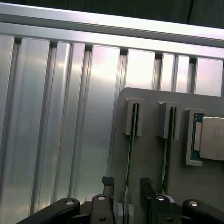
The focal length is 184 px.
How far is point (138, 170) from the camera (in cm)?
19.4
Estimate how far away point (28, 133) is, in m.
0.199
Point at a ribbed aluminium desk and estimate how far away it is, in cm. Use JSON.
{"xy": [39, 116], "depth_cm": 20.0}
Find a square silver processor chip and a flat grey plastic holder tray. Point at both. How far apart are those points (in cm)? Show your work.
Square silver processor chip: pixel (219, 138), depth: about 18.5 cm
Flat grey plastic holder tray: pixel (149, 105), depth: about 19.9 cm
Gap across the image: about 7.7 cm
Depth gap = 19.9 - 18.5 = 1.4 cm
Distance = sqrt(gap across the image^2 + depth gap^2) = sqrt(7.7^2 + 1.4^2) = 7.8 cm
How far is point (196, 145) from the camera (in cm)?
18.6
